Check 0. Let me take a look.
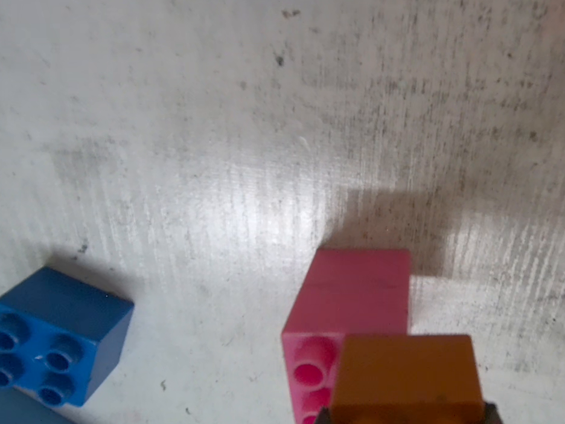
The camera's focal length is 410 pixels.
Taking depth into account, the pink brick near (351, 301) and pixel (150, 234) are 2.9in apart.
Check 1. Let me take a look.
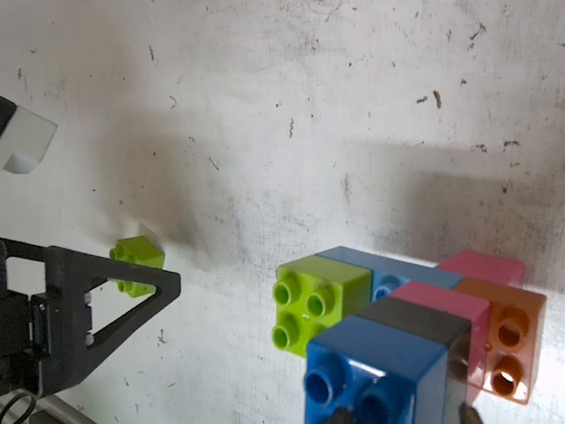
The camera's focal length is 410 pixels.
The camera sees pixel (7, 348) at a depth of 10.6in.
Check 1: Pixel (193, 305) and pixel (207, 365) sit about 1.7in from each other.
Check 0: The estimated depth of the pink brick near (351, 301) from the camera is 4.5in.
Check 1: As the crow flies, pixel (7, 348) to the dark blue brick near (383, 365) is 9.4in.
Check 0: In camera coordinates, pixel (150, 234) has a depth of 6.0in.
